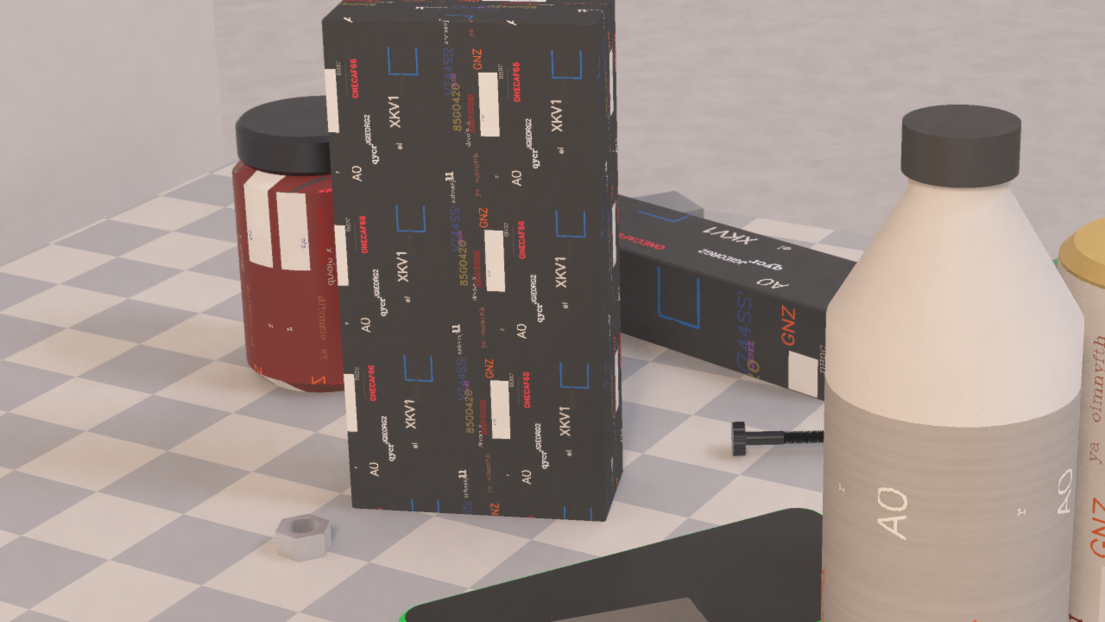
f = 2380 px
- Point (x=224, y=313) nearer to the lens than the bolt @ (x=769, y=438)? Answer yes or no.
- no
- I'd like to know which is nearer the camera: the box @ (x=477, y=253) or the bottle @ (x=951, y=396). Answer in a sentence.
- The box @ (x=477, y=253) and the bottle @ (x=951, y=396) differ in depth, and the closer of them is the bottle.
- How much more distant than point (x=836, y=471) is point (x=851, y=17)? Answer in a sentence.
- The camera's distance to point (x=851, y=17) is greater than its distance to point (x=836, y=471) by 339.4 cm.
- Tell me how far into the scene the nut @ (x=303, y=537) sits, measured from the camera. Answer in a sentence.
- The depth at the nut @ (x=303, y=537) is 76.5 cm.
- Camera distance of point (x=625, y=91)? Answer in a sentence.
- The distance between the lens and point (x=625, y=91) is 363.8 cm.
